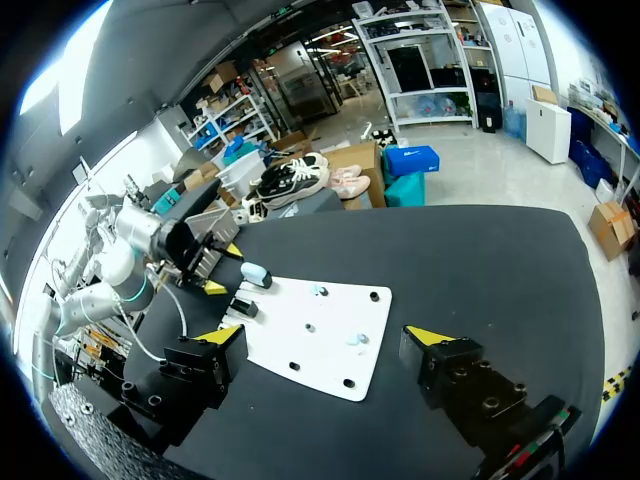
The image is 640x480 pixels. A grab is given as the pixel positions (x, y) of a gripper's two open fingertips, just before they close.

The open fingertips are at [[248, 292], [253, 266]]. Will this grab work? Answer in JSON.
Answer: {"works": true}

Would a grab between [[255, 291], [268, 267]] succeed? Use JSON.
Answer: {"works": true}

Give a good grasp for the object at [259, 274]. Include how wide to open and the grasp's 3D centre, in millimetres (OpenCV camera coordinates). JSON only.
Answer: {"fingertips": [[243, 278], [279, 275]], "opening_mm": 89, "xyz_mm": [-118, 48, 372]}

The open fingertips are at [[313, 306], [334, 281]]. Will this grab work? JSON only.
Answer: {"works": true}

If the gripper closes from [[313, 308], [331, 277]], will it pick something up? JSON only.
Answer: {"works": true}

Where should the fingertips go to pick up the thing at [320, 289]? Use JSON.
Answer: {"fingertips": [[304, 283], [339, 298]]}

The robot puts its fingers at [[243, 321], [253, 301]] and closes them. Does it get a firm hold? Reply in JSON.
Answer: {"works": true}

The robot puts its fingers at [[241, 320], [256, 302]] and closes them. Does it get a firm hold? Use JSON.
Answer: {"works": true}

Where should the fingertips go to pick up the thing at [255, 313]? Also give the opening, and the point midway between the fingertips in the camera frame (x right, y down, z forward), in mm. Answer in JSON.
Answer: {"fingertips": [[245, 323], [251, 298]], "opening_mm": 51, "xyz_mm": [-136, 107, 350]}

